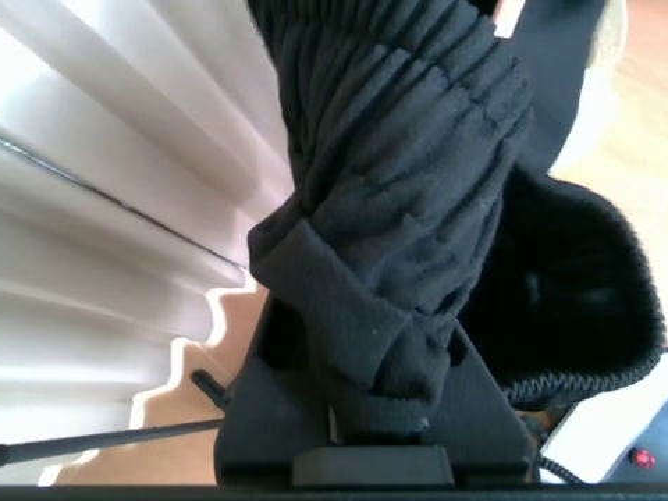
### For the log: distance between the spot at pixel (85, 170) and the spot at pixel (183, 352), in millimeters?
Estimated: 794 millimeters.

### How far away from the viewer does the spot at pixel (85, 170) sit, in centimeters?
Depth: 75.1 centimeters.

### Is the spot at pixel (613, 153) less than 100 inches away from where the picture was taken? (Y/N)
Y

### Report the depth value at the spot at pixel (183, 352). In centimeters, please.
About 140.0 centimeters.

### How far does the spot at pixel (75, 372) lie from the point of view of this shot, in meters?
Looks like 1.013 meters.

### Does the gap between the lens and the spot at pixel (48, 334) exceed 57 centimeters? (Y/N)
Y

